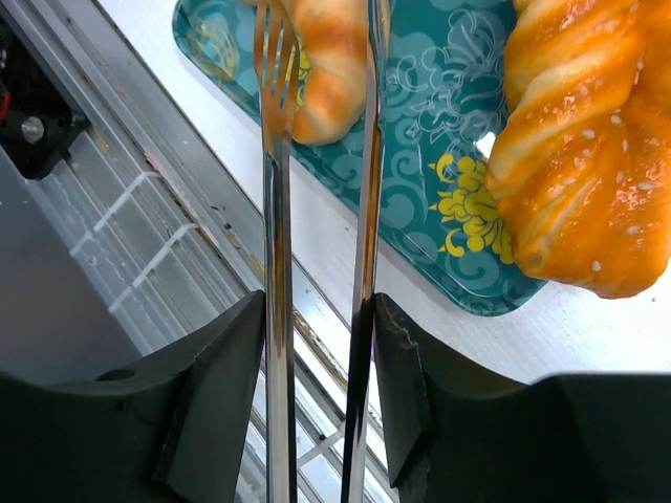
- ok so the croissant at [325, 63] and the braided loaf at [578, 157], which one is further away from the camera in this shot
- The croissant.
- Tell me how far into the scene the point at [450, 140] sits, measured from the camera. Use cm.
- 21.9 cm.
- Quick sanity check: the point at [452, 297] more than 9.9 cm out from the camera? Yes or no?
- Yes.
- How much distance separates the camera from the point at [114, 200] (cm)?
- 29.8 cm.
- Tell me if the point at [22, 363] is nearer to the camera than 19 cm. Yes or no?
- No.
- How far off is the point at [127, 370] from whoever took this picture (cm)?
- 8.0 cm.
